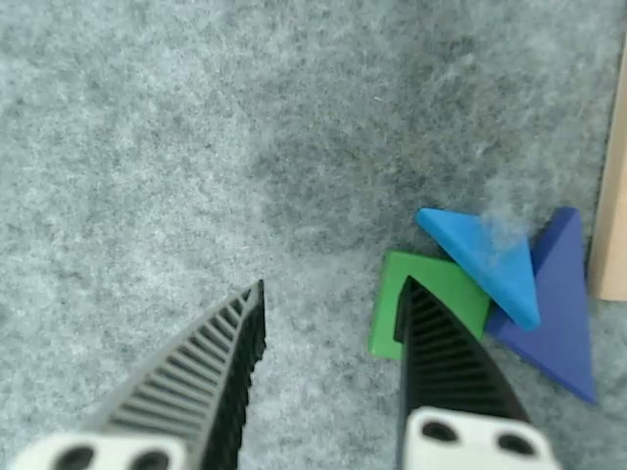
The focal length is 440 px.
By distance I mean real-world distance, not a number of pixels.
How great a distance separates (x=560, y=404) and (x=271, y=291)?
0.350 ft

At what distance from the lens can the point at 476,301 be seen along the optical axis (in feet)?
0.455

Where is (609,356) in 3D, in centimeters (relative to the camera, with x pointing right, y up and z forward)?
(10.0, -4.0, 14.9)

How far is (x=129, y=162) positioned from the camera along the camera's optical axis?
14.3cm

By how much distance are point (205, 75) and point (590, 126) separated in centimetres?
12.0

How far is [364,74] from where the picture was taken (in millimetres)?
136

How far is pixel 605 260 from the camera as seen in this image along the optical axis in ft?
0.468

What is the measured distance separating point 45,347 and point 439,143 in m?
0.150

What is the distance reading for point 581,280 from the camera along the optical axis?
0.445 ft

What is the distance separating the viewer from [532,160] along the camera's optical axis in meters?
0.139

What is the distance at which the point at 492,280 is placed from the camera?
131 millimetres

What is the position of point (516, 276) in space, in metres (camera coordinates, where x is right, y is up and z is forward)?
(0.060, -0.011, 0.130)

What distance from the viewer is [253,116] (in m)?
0.139

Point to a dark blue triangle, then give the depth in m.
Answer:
(558, 312), 0.137 m

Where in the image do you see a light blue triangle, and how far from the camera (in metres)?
(485,259), 0.131 metres

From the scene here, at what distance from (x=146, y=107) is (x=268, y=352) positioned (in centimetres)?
9.0
